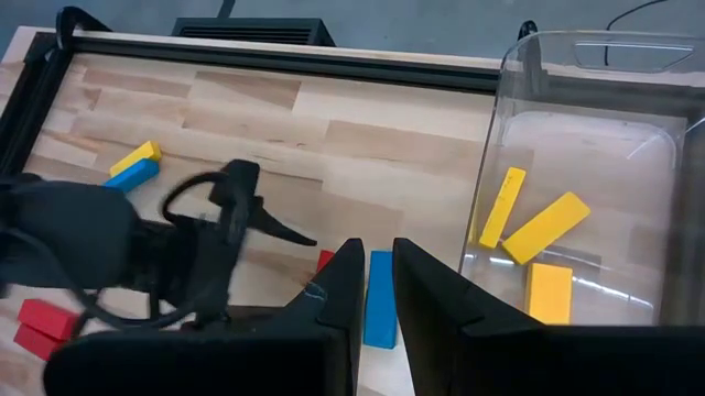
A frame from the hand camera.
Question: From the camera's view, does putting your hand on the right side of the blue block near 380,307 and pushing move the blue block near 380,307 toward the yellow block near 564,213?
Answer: no

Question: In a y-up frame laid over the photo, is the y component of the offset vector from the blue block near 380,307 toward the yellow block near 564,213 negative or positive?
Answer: positive

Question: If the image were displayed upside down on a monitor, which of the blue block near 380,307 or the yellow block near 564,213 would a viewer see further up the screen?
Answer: the blue block

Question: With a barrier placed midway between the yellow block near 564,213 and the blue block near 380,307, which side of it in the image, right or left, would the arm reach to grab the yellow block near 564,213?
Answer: right

